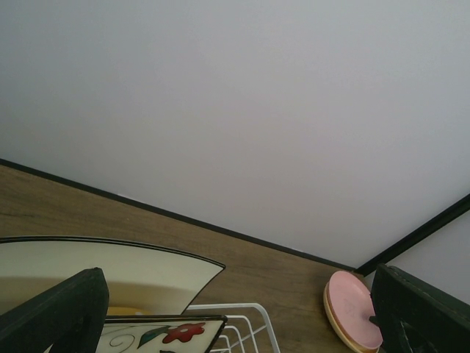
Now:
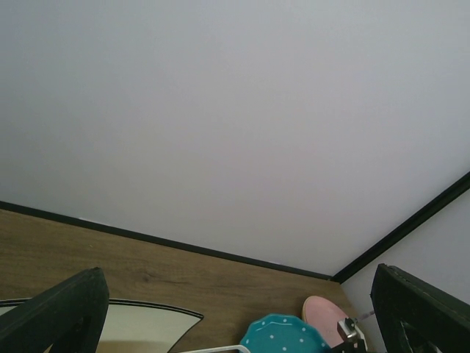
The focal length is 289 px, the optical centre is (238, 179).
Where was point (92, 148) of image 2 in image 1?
[132, 128]
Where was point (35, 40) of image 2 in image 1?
[88, 26]
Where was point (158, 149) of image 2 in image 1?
[191, 131]
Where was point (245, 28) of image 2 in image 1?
[279, 14]
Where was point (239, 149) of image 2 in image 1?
[268, 134]
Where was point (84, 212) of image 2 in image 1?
[122, 188]
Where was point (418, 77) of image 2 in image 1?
[455, 64]
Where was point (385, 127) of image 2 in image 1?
[417, 116]
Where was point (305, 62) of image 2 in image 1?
[336, 47]
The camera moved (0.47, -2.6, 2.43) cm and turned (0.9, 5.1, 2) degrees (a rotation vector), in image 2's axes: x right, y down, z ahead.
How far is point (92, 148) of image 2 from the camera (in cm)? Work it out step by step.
In image 1: (132, 128)
Lens distortion: small
With the camera's turn undone = (132, 128) rotated by (-0.9, -5.1, -2) degrees = (100, 135)
Disparity in y = 135 - 148 = -13 px
Pixels from centre = 135 - 179 = -44 px
Depth = (focal length × move down - pixels from centre × move ahead) / disparity = (289 × (-2.6) - (-44) × 2.43) / (-13) = (-751.4 - (-106.92)) / (-13) = -644.48 / (-13) = 49.6 cm
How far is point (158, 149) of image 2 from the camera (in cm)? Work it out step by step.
In image 1: (191, 131)
Lens distortion: small
With the camera's turn undone = (191, 131) rotated by (-0.9, -5.1, -2) degrees = (163, 137)
Disparity in y = 137 - 149 = -12 px
Pixels from centre = 137 - 179 = -42 px
Depth = (focal length × move down - pixels from centre × move ahead) / disparity = (289 × (-2.6) - (-42) × 2.43) / (-12) = (-751.4 - (-102.06)) / (-12) = -649.34 / (-12) = 54.1 cm
